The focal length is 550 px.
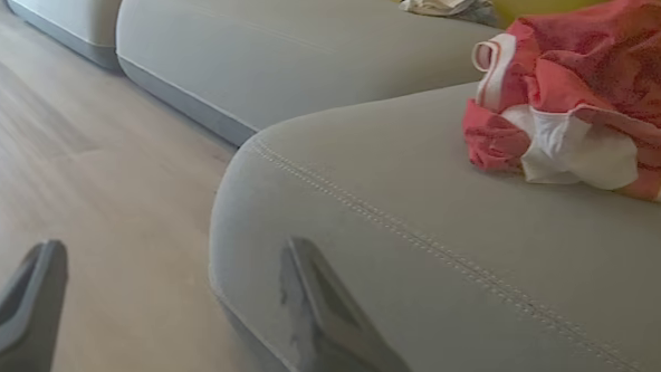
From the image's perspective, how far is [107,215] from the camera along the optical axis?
1.044 m

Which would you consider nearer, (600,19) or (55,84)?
(600,19)

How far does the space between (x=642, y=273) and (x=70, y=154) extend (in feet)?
3.814

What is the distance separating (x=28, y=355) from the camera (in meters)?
0.069

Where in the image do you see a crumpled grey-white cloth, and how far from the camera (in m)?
(444, 0), 1.315 m

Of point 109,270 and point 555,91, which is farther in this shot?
point 109,270

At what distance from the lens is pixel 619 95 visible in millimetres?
552

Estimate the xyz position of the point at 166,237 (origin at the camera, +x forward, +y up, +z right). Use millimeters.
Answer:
(1021, -100, -313)

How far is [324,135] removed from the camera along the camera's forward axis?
2.122 feet

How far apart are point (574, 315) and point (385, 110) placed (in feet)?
1.164

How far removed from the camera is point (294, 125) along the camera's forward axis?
0.674 metres

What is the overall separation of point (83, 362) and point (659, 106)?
0.717 metres

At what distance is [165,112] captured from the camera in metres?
1.592

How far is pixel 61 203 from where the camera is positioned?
1.049 meters

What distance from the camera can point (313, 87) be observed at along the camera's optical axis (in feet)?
3.716

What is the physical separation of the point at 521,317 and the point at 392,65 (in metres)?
0.663

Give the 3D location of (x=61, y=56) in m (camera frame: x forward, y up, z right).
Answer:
(1.937, 0.505, -1.019)

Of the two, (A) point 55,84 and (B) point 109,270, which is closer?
(B) point 109,270
